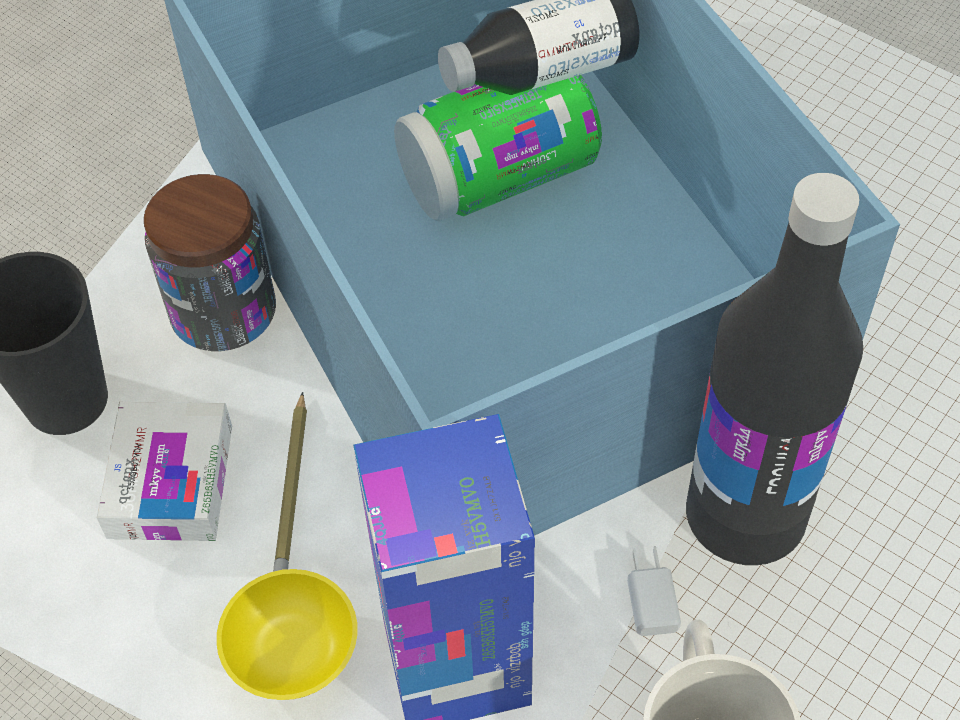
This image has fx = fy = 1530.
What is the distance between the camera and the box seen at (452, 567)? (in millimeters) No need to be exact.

Somewhere near 720 mm.

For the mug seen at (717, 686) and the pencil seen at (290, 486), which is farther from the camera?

The pencil, I'd say.

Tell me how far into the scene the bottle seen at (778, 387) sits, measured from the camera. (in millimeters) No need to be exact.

778 mm or so.

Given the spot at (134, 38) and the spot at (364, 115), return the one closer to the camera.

The nearer one is the spot at (364, 115).

